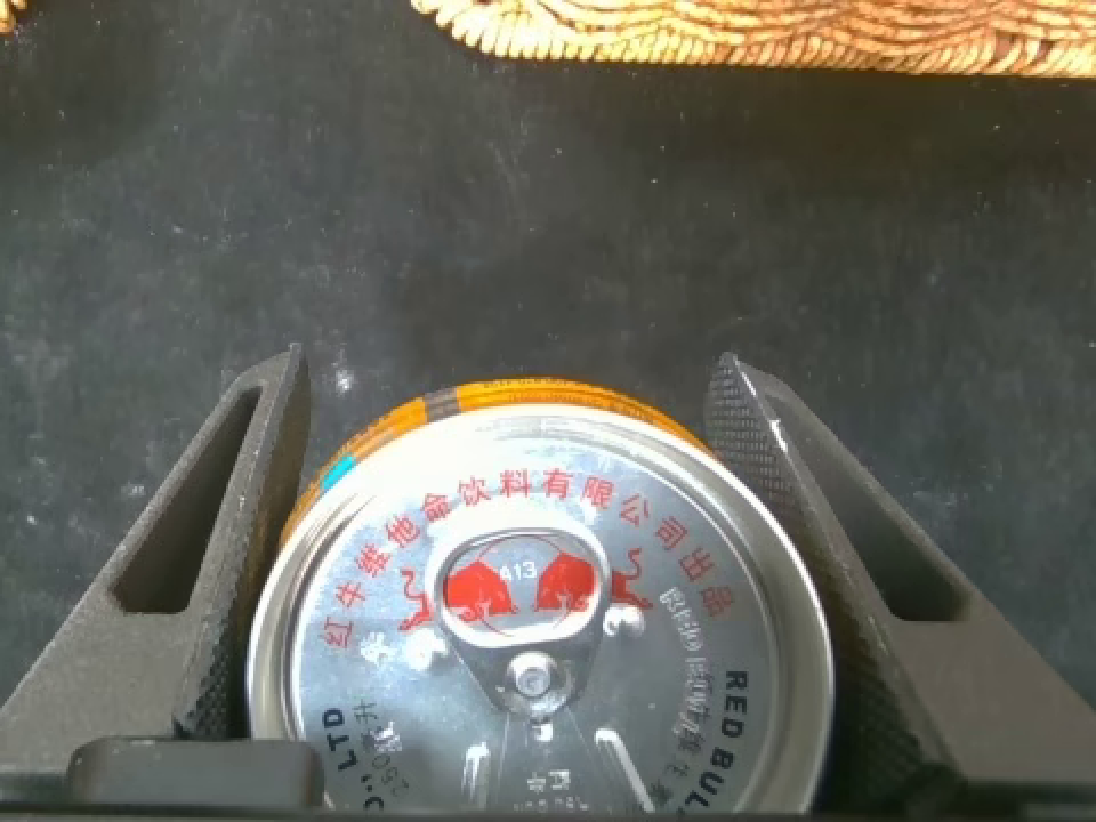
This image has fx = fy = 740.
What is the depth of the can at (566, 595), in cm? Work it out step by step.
True size ≈ 6.1 cm
Opposite edges: (263, 595), (816, 595)
Size in the image = 816 − 263 = 553 px
Distance = focal length × true size / size in the image = 740 × 6.1 / 553 = 8.2 cm
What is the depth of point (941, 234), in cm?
15.7
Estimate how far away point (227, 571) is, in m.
0.088
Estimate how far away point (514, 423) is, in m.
0.083
